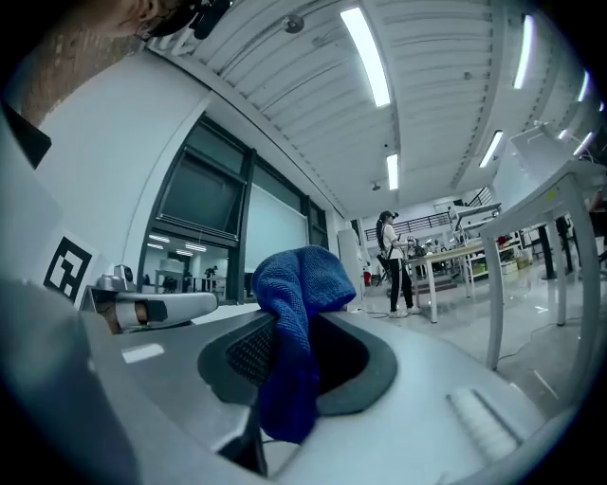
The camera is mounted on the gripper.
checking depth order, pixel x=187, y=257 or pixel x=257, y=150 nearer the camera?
pixel x=187, y=257
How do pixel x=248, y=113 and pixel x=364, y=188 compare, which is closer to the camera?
pixel x=248, y=113
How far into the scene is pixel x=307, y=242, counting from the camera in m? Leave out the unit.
2.86
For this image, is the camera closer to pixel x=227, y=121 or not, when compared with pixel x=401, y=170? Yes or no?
yes
